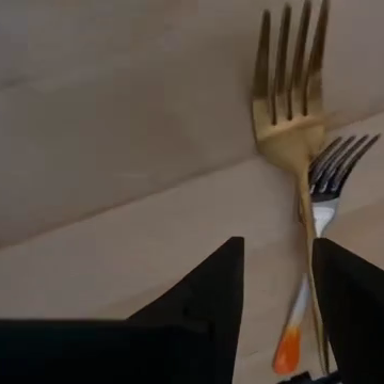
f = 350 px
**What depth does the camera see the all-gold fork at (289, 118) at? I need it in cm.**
12.1 centimetres.

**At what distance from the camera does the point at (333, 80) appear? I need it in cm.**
12.1 centimetres.

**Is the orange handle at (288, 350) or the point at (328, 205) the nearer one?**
The point at (328, 205).

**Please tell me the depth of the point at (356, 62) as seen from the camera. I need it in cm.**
11.8 centimetres.

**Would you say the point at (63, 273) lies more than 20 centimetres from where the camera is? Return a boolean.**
False

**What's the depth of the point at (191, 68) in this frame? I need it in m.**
0.113 metres.

